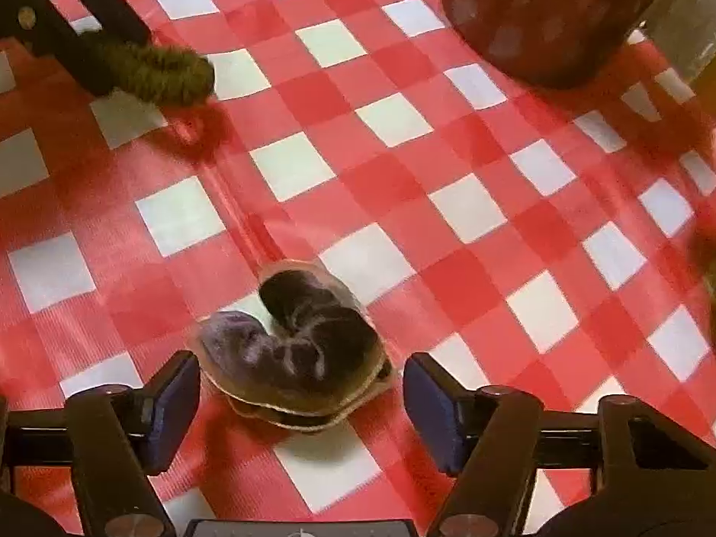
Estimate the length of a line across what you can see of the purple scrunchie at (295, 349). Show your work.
Real size ≈ 5.0 cm
Edges: (229, 401), (360, 306)
Size in pixels = √((360 − 229)² + (401 − 306)²) = 162 px
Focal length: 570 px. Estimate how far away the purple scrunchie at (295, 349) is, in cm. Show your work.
Distance from the camera = focal length × real size / size in pixels = 570 × 5.0 / 162 = 17.6 cm
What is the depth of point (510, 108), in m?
0.277
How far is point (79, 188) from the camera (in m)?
0.220
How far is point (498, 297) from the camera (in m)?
0.222
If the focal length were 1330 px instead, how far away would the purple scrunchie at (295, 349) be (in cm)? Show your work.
Distance from the camera = focal length × real size / size in pixels = 1330 × 5.0 / 162 = 41.0 cm
